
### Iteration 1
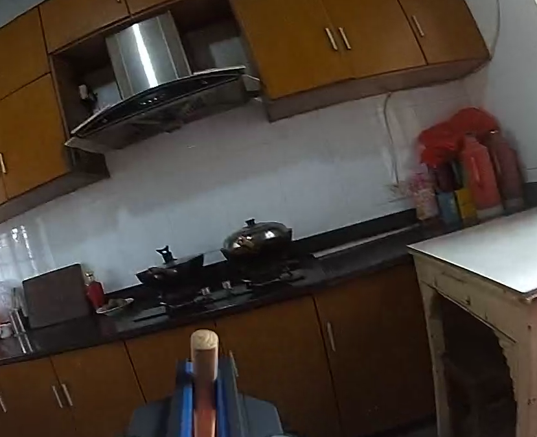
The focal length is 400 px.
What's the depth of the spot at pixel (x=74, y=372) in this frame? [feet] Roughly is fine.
5 feet.
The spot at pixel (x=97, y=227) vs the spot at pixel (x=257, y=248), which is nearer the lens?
The spot at pixel (x=257, y=248).
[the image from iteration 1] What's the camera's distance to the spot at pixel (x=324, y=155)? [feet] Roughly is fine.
6 feet.

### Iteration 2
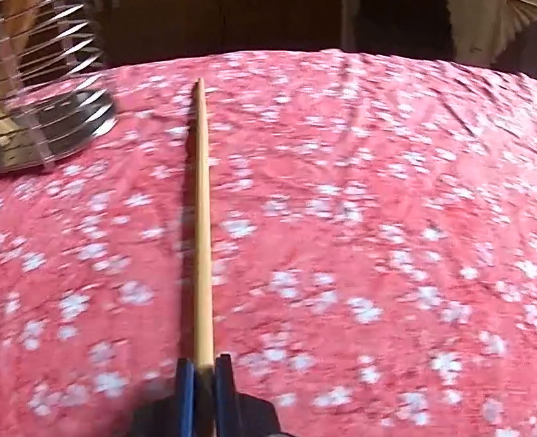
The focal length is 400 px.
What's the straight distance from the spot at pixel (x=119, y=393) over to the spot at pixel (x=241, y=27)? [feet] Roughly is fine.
4 feet.
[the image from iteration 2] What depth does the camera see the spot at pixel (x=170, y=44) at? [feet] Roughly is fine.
4 feet.

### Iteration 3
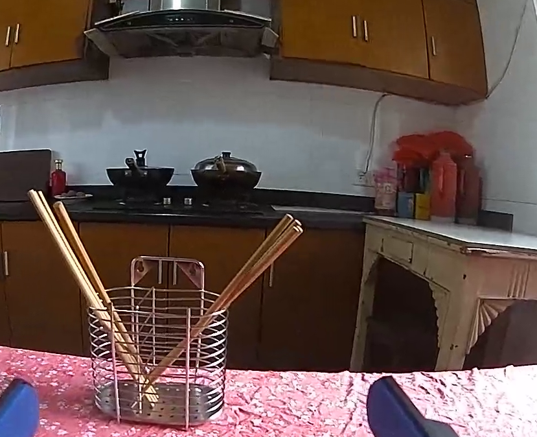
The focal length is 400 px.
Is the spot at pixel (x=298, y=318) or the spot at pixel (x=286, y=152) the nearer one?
The spot at pixel (x=298, y=318).
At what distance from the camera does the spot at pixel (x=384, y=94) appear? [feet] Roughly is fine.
7 feet.
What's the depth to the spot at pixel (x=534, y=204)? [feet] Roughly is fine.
5 feet.
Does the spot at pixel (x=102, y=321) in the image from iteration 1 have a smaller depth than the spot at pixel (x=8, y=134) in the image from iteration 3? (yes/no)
Yes.
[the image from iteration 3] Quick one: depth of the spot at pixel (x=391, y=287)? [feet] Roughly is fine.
5 feet.
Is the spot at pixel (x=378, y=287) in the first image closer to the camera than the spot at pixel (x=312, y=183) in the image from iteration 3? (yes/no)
Yes.
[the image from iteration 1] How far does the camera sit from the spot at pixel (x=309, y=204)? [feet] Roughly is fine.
6 feet.
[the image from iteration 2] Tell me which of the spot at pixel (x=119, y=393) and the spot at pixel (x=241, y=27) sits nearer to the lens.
The spot at pixel (x=119, y=393).
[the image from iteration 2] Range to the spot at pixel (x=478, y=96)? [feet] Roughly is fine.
1 foot.
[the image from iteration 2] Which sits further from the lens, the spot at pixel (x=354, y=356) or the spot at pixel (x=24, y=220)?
The spot at pixel (x=24, y=220).
